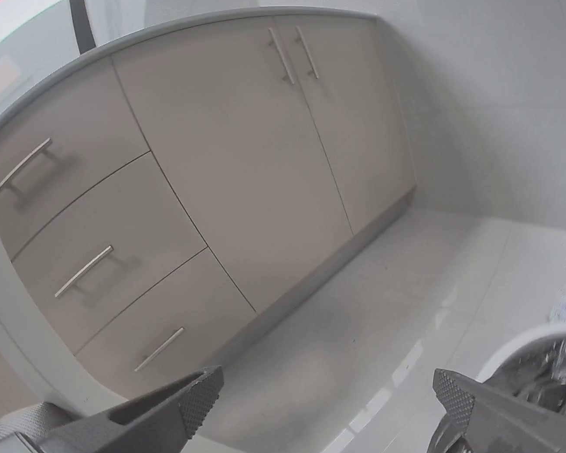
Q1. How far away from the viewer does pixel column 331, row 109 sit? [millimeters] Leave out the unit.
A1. 592

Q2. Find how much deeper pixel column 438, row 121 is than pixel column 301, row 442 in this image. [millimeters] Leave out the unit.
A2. 323

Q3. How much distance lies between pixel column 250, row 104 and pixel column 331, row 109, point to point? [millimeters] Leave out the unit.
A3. 234

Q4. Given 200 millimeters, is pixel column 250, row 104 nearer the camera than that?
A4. no

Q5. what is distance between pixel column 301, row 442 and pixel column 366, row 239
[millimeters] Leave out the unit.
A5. 685

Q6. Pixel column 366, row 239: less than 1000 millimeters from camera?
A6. yes

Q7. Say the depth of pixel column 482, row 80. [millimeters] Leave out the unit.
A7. 451

